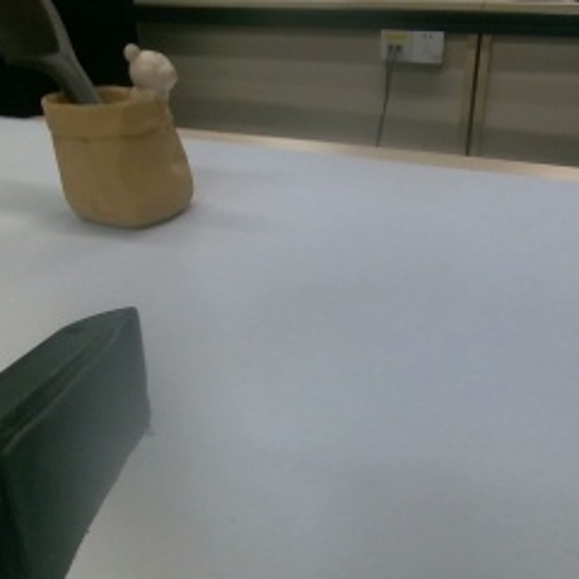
check: width of the small tan holder < 0.05 m?
No.
the depth at the small tan holder in m? No need to be exact.
0.32
